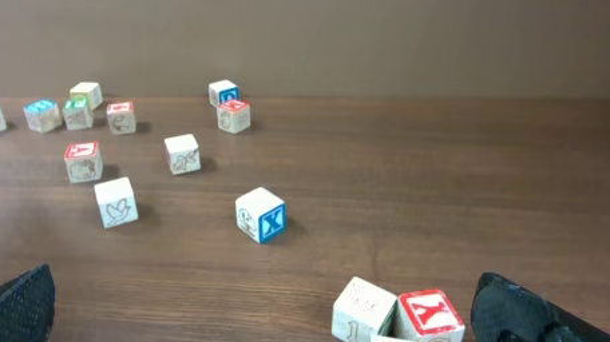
gripper line to the dog cube located at (364, 307), vertical (wrist cam) = Down 13 cm.
depth to the dog-picture cube located at (260, 207) = 35 cm.
hand lateral shift for the dog cube located at (364, 307) = Right 6 cm.
fingertips to the ball-picture cube located at (114, 193) = 31 cm.
fingers to the dog cube located at (364, 307) forward along the gripper's pointing direction = 12 cm.
